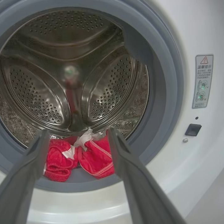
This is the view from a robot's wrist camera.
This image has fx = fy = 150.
As far as I can tell, the spot at 70,164 is 12.3 inches from the camera.
From the camera's viewpoint, the farther of the spot at 89,7 and the spot at 202,164 is the spot at 202,164.
From the viewpoint, the spot at 202,109 is farther than the spot at 196,59 by approximately 1.7 inches.
The distance between the lens and the spot at 39,201 is 11.3 inches.
The camera depth at the spot at 155,142 is 10.8 inches.
The distance from the spot at 89,7 to the spot at 196,59 is 6.1 inches.
